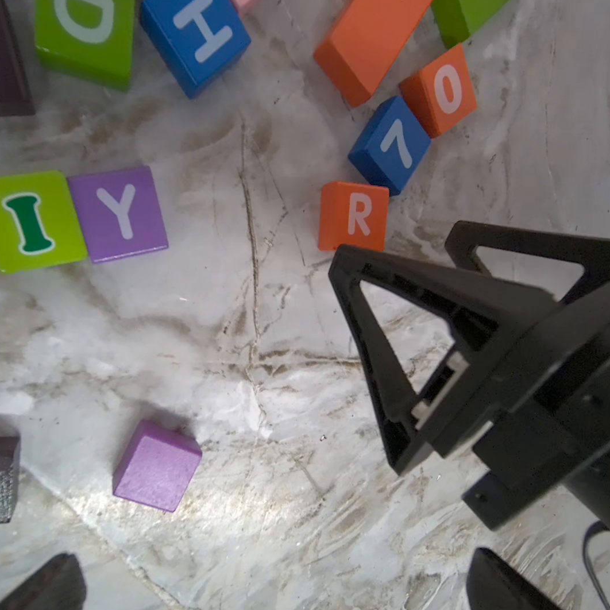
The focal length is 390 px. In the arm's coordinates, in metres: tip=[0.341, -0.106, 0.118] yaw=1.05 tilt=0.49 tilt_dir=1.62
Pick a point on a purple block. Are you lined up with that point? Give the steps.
Purple block: at (115, 198)
Where the gripper would land: (187, 419)
Offset right in the image ≈ -0.026 m
Offset up in the image ≈ 0.091 m
Image right, in the arm's axes = (cos(yaw), sin(yaw)) = (cos(1.05), sin(1.05)) = (0.498, 0.867)
Image up, in the arm's axes = (-sin(yaw), cos(yaw)) = (-0.867, 0.498)
Move = offset right * image right + offset up * image up = -0.026 * (0.498, 0.867) + 0.091 * (-0.867, 0.498) = (-0.092, 0.023) m
New position = tip + move = (0.341, -0.106) + (-0.092, 0.023) = (0.249, -0.083) m
Distance to move = sqrt((-0.092)^2 + 0.023^2) = 0.095 m
Lined up (within 0.02 m)? 0.095 >= 0.02, so no
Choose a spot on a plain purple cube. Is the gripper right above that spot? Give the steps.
Plain purple cube: at (161, 459)
Where the gripper would land: (187, 419)
Offset right in the image ≈ -0.015 m
Offset up in the image ≈ -0.010 m
Image right, in the arm's axes = (cos(yaw), sin(yaw)) = (cos(1.05), sin(1.05)) = (0.498, 0.867)
Image up, in the arm's axes = (-sin(yaw), cos(yaw)) = (-0.867, 0.498)
Move = offset right * image right + offset up * image up = -0.015 * (0.498, 0.867) + (-0.010) * (-0.867, 0.498) = (0.001, -0.018) m
New position = tip + move = (0.341, -0.106) + (0.001, -0.018) = (0.342, -0.124) m
Distance to move = sqrt(0.001^2 + (-0.018)^2) = 0.018 m
Lined up (within 0.02 m)? 0.018 < 0.02, so yes
